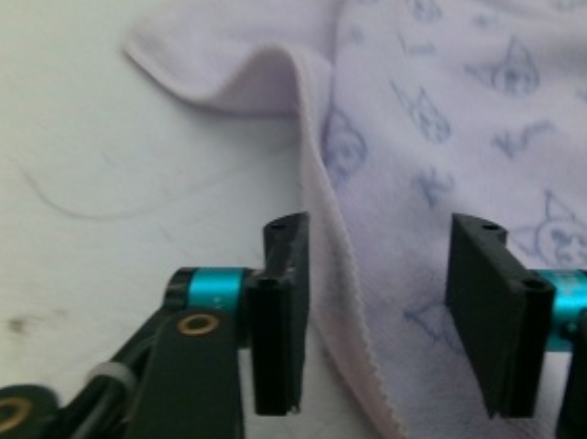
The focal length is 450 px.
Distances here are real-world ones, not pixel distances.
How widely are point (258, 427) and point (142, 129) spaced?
10.9 cm

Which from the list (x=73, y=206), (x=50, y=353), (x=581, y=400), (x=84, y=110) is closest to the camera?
(x=581, y=400)

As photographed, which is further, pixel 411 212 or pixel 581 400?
pixel 411 212

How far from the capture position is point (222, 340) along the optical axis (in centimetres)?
6.7

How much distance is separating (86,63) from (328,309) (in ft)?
0.493

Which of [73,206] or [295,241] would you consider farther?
[73,206]

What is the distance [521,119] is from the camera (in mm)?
159

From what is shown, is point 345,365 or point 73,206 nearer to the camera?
point 345,365

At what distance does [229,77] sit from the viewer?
6.55 inches

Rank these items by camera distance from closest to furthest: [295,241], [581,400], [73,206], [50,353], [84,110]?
1. [581,400]
2. [295,241]
3. [50,353]
4. [73,206]
5. [84,110]

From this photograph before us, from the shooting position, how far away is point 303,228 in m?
0.094

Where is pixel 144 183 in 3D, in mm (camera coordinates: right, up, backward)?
(-47, 11, -149)

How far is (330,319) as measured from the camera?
96mm

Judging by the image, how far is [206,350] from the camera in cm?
6.5

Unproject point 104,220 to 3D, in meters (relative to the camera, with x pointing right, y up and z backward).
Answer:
(-0.056, 0.000, -0.140)

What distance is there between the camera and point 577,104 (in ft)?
0.532

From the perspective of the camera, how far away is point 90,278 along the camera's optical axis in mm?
128

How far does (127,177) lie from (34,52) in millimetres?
83

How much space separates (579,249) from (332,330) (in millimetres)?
78

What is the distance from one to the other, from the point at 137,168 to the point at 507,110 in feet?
0.434

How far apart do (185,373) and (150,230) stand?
8.4 cm

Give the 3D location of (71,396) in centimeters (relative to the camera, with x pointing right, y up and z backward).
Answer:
(-5.1, -4.2, -10.9)

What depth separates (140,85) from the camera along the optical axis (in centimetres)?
17.9
